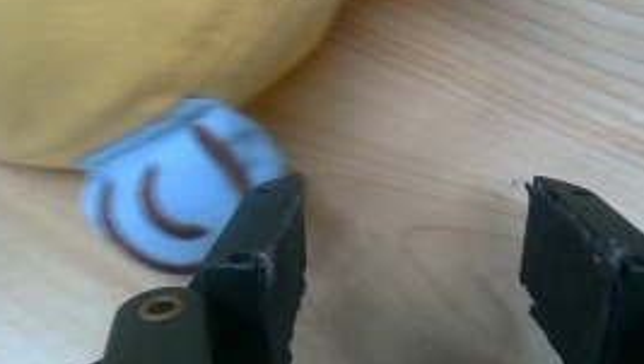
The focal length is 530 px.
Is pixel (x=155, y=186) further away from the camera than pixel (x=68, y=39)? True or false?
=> True
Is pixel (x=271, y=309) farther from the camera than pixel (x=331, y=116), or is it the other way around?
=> pixel (x=331, y=116)
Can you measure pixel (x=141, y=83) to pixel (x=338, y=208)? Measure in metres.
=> 0.058
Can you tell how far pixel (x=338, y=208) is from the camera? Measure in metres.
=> 0.130
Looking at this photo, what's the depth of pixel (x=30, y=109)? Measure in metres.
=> 0.094
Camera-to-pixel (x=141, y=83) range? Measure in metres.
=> 0.090
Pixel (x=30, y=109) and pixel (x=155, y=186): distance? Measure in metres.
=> 0.024
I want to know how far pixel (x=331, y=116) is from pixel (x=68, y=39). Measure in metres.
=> 0.075
